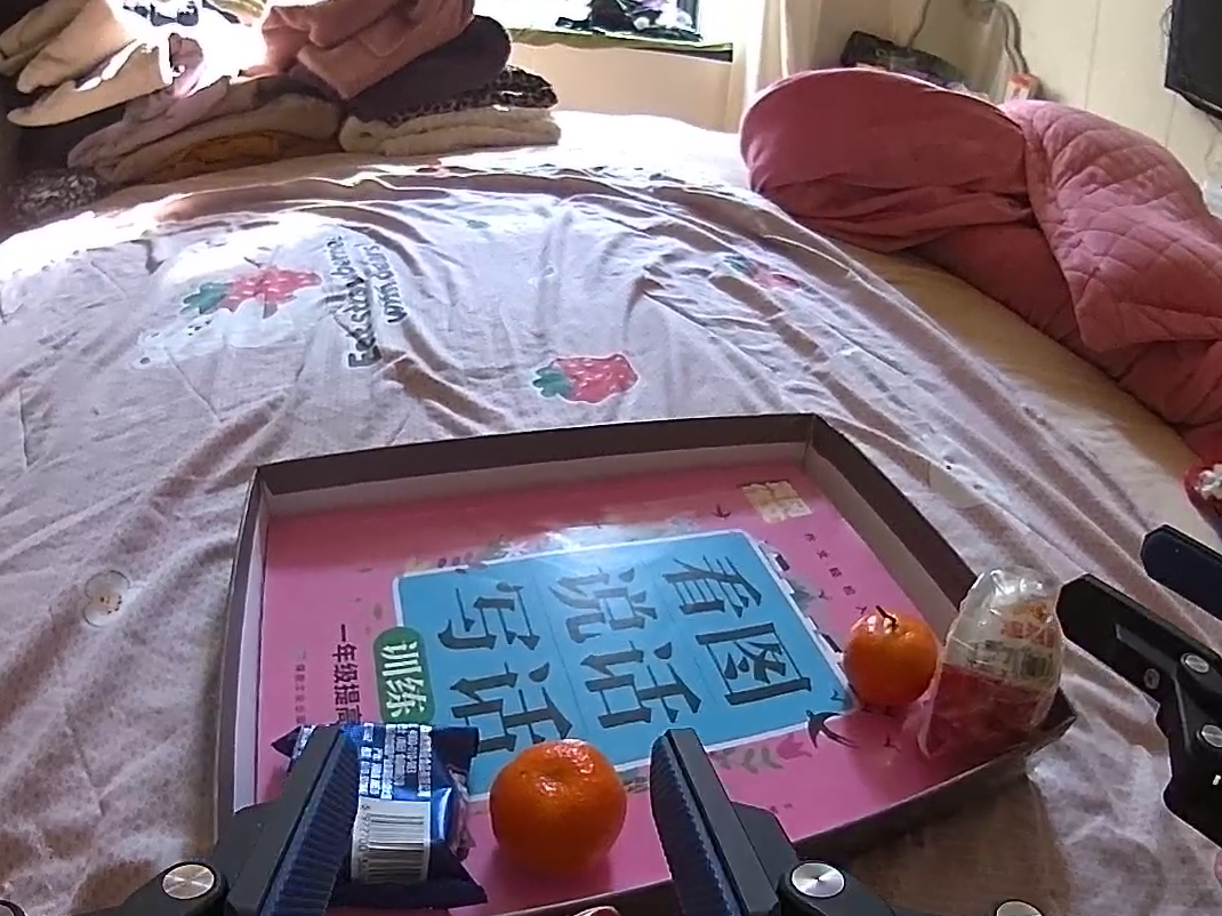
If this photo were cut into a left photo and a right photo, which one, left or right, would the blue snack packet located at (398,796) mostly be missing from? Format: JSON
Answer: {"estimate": "right"}
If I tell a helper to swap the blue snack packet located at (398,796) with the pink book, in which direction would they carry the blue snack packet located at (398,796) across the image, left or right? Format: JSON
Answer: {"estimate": "right"}
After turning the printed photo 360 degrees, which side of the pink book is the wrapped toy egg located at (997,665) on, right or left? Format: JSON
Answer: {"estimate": "right"}
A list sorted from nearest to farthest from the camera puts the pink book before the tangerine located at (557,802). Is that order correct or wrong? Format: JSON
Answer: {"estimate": "wrong"}
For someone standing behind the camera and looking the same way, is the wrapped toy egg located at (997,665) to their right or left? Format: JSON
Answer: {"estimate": "right"}
